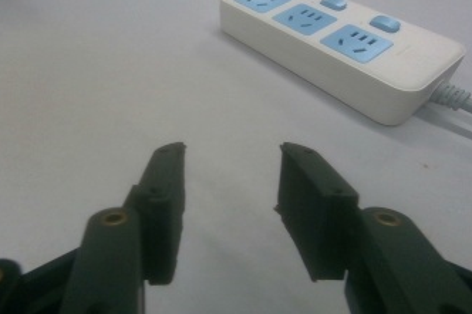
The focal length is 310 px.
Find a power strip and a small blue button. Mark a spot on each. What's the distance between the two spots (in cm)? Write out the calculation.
Power strip: pixel (378, 61), depth ≈ 18.3 cm
Small blue button: pixel (383, 22), depth ≈ 20.6 cm
Offset in the image plane ≈ 3.7 cm
Depth offset = 20.6 - 18.3 = 2.3 cm
Distance = √(offset in the image plane² + depth offset²) = √(3.7² + 2.3²) = 4.4 cm
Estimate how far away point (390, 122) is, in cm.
18.4
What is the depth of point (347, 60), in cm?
18.6
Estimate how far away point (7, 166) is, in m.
0.181
